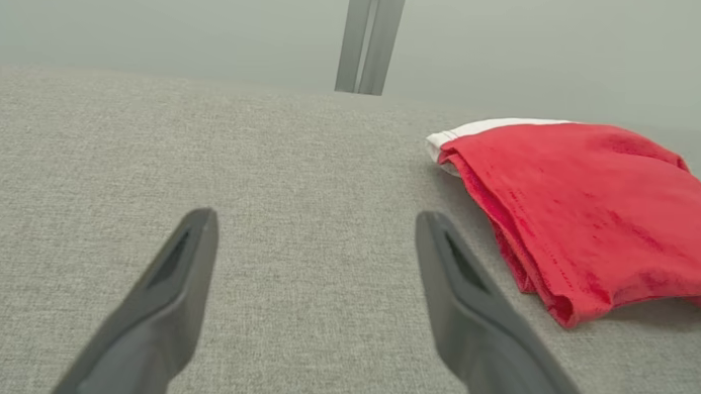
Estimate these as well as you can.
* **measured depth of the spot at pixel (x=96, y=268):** 22.7 cm
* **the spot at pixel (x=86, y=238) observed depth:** 24.0 cm
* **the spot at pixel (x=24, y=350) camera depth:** 18.8 cm
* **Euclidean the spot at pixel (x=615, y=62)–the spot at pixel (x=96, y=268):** 85.7 cm
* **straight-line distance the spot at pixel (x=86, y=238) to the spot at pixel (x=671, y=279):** 29.1 cm
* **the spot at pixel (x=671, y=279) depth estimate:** 25.1 cm
